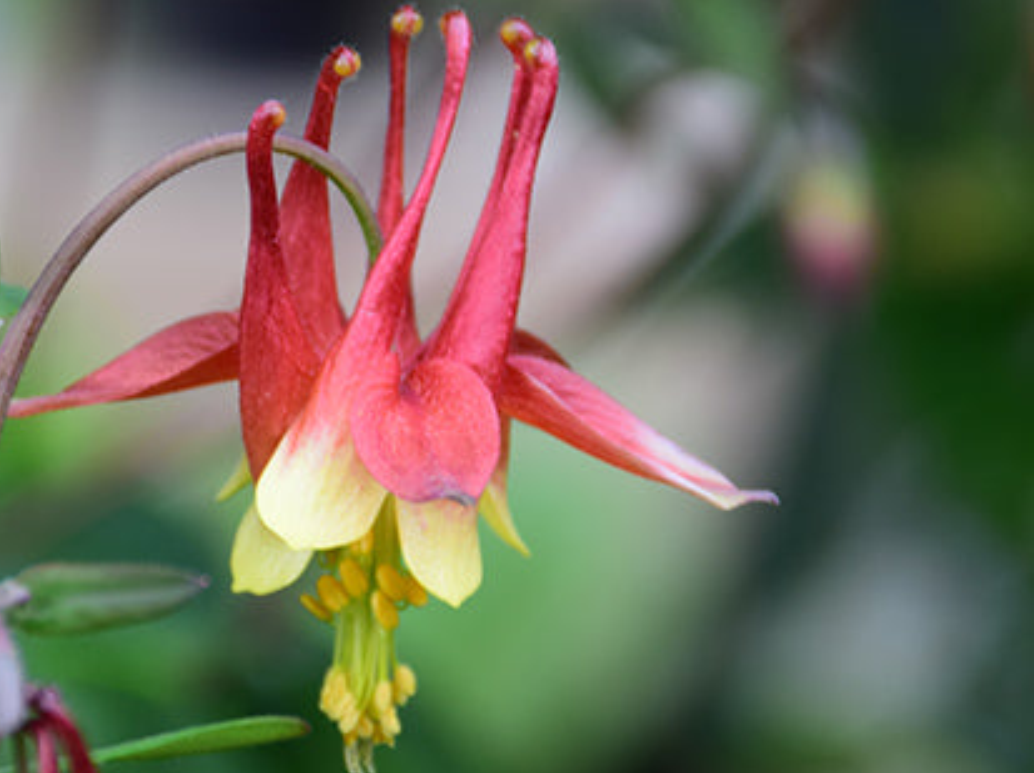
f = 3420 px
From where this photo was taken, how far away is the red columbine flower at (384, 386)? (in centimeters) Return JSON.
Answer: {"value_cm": 18.4}
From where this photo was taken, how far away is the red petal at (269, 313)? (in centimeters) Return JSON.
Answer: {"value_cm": 18.6}
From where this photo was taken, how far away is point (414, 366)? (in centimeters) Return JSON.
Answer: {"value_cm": 18.8}
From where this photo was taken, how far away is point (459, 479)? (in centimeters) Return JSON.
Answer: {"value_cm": 17.9}
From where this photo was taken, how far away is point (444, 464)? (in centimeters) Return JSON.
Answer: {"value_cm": 18.1}
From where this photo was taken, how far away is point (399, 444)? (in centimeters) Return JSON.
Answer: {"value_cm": 18.1}
